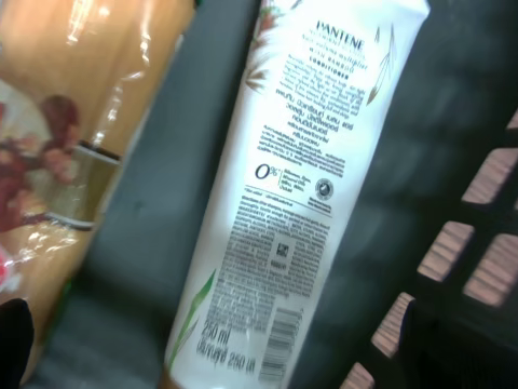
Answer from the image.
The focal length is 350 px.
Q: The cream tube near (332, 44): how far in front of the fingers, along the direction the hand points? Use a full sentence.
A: The approach depth from the fingertips to the cream tube near (332, 44) is about 8.1 centimeters.
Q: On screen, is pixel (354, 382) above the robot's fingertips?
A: No.
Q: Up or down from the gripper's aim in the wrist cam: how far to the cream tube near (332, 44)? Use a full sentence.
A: The TCP, moving up or down in the tool frame to center on the cream tube near (332, 44), needs to go 6.5 centimeters up.
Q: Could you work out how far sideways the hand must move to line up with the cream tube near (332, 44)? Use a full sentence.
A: The TCP must translate sideways to align with the cream tube near (332, 44), by 4.9 centimeters right.
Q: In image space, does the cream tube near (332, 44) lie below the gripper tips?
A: No.
